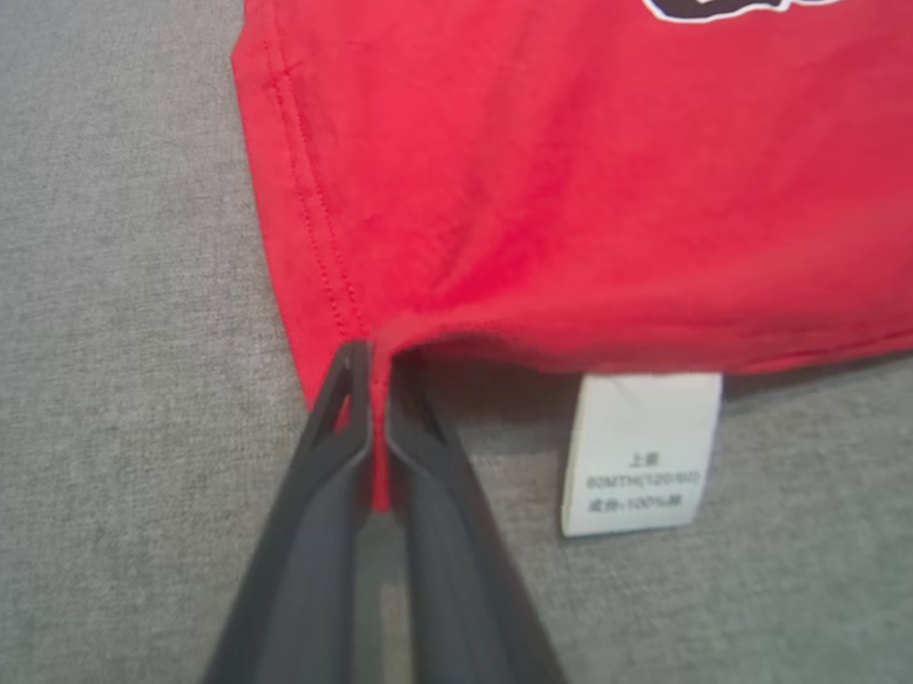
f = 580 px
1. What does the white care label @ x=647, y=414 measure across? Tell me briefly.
0.026 meters wide.
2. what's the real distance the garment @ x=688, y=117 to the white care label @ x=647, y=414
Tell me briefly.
I'd say 0.095 meters.
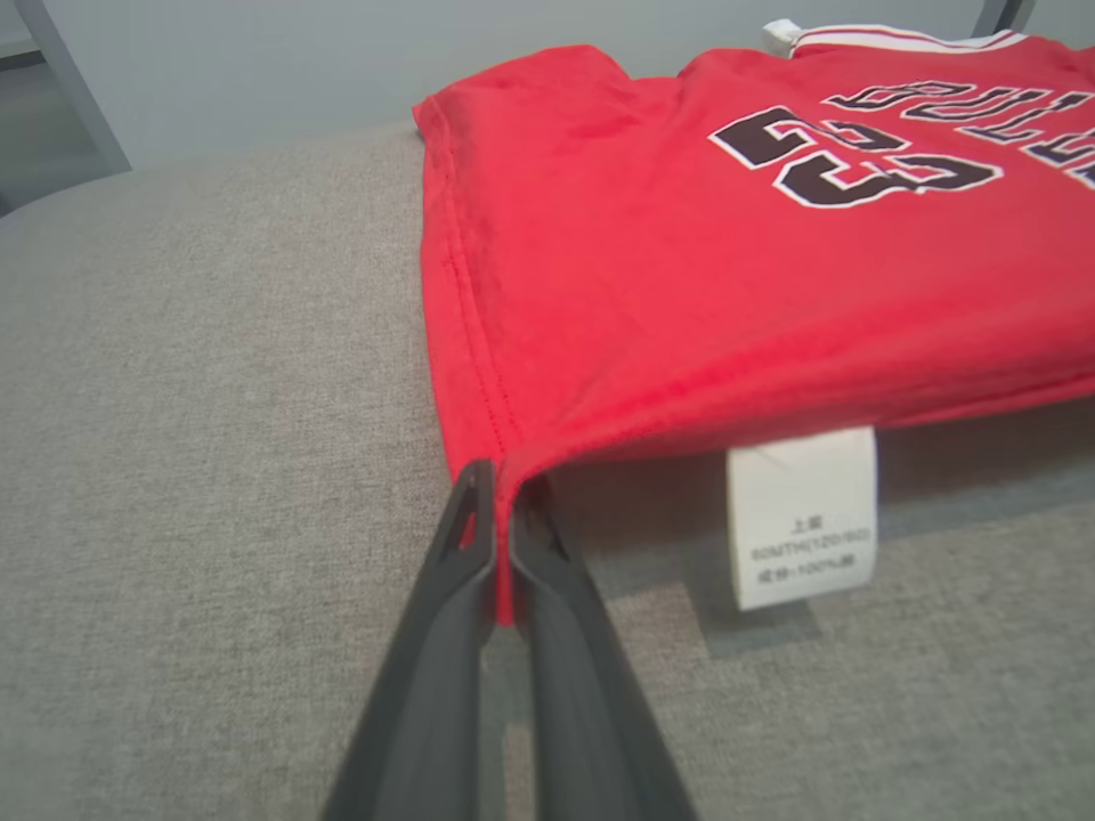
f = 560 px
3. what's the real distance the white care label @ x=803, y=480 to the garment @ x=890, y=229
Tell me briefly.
I'd say 0.104 meters.
